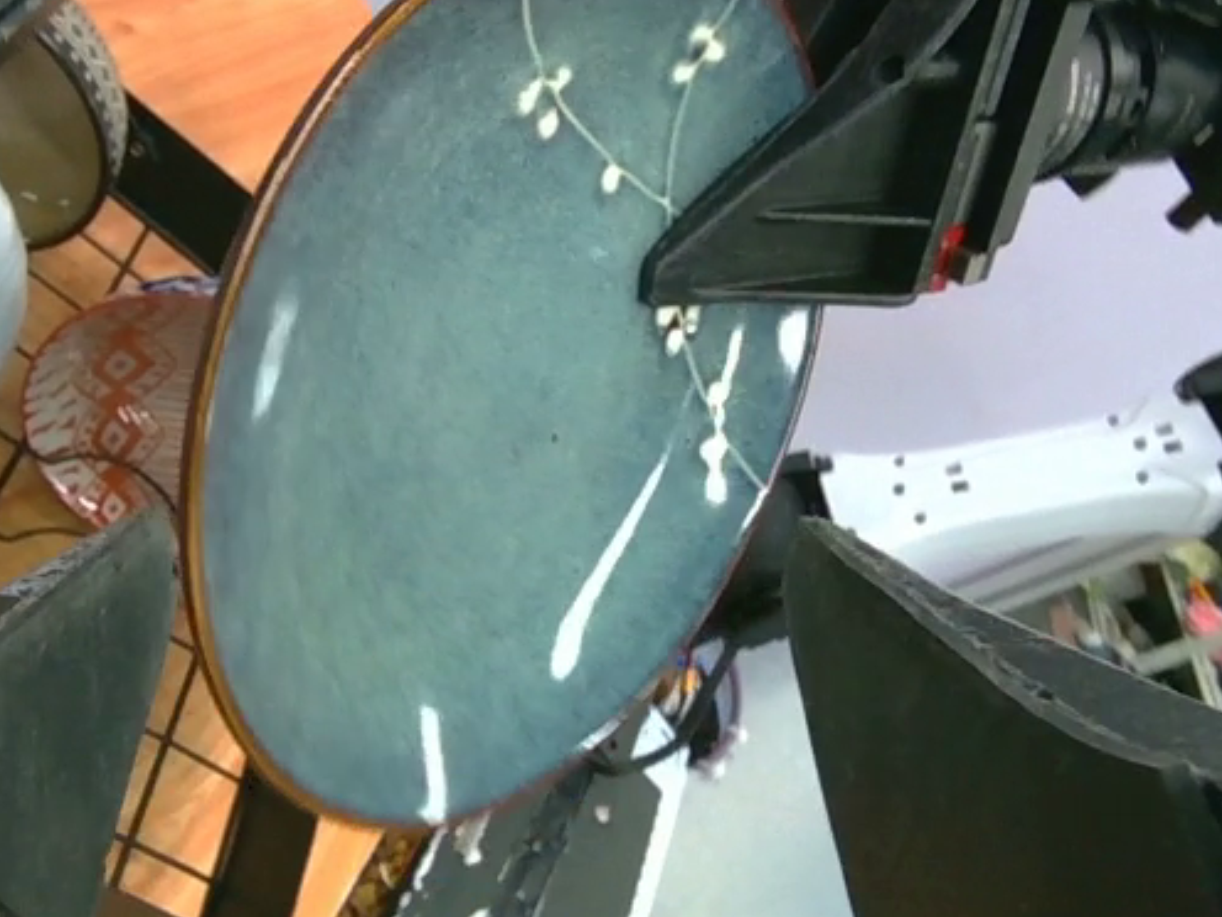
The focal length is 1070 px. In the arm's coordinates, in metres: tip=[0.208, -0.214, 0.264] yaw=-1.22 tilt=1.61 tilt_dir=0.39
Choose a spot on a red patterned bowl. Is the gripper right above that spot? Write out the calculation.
Red patterned bowl: pixel (104, 388)
Where the gripper would land: (229, 689)
Offset right in the image ≈ 0.012 m (as if seen from straight overhead; perspective puts the point's pixel left of the landing spot)
Offset up in the image ≈ 0.186 m
Image right, in the arm's axes = (cos(yaw), sin(yaw)) = (cos(-1.22), sin(-1.22)) = (0.344, -0.939)
Image up, in the arm's axes = (-sin(yaw), cos(yaw)) = (0.939, 0.344)
Move = offset right × image right + offset up × image up = 0.012 × (0.344, -0.939) + 0.186 × (0.939, 0.344) = (0.179, 0.053) m
New position = tip + move = (0.208, -0.214) + (0.179, 0.053) = (0.387, -0.161) m
Length of the move = √(0.179² + 0.053²) = 0.187 m
Lined up (within 0.02 m)? 0.187 ≥ 0.02, so no
